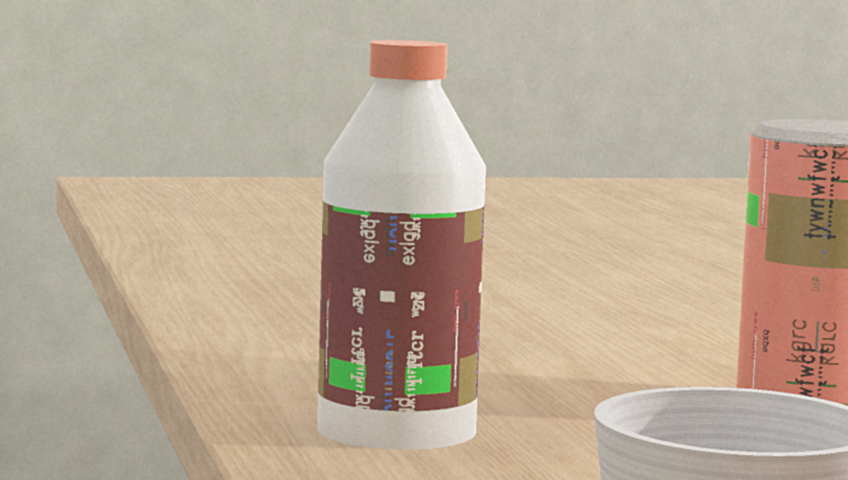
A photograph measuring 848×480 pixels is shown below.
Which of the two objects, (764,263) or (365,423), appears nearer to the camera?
(365,423)

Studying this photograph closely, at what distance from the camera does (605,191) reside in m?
1.611

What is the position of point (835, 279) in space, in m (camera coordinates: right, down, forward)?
(0.166, 0.016, 0.861)

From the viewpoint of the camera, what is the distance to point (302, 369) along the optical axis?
955 millimetres

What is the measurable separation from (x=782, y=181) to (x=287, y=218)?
0.602 meters

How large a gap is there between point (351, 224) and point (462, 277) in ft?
0.156

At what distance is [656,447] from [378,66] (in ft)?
1.088

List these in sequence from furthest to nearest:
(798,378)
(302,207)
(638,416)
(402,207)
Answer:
1. (302,207)
2. (798,378)
3. (402,207)
4. (638,416)

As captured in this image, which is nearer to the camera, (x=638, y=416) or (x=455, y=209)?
(x=638, y=416)

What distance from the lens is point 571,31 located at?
3.944 m

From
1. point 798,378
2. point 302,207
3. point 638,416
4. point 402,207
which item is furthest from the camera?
point 302,207

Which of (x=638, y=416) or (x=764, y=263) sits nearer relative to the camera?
(x=638, y=416)

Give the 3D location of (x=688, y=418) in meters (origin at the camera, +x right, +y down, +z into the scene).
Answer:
(0.072, 0.048, 0.576)

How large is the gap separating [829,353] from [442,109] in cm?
19.0

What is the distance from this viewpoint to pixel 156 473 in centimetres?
357.8

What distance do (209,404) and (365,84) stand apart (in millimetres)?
2841

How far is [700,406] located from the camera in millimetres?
577

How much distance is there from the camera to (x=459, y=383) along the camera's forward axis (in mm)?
826

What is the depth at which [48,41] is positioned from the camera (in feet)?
11.005

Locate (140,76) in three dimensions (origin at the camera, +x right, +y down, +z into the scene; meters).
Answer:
(-0.460, -0.265, 3.455)

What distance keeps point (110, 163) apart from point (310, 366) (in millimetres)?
2532

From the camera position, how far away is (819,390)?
0.868 m

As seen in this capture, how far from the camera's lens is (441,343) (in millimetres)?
817
